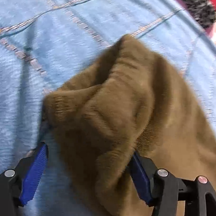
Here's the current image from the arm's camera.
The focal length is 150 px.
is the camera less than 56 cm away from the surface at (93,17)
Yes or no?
Yes
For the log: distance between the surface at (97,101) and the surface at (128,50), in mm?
Straight line: 80 mm.
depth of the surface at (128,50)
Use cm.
Estimated at 15.5 cm.
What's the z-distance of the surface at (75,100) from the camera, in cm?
I'd estimate 12.0 cm.
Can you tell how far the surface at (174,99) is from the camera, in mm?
148 mm, roughly.
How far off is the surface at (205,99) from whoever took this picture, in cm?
The depth is 32.9 cm.
